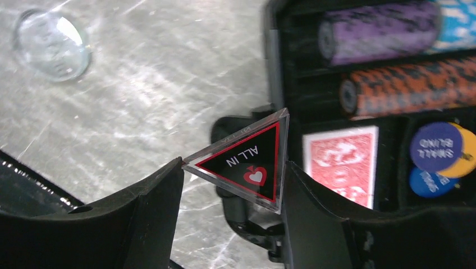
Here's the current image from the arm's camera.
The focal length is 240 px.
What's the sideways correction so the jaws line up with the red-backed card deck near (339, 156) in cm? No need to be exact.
Just about 9 cm right.
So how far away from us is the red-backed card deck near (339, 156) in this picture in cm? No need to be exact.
That's 22 cm.
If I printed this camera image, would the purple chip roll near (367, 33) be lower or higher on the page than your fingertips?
The purple chip roll near (367, 33) is higher in the camera image.
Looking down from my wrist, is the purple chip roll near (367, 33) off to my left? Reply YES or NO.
NO
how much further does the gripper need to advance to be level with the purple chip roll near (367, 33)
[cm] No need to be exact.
Something like 8 cm.
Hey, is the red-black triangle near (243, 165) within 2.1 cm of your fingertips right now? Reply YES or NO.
YES
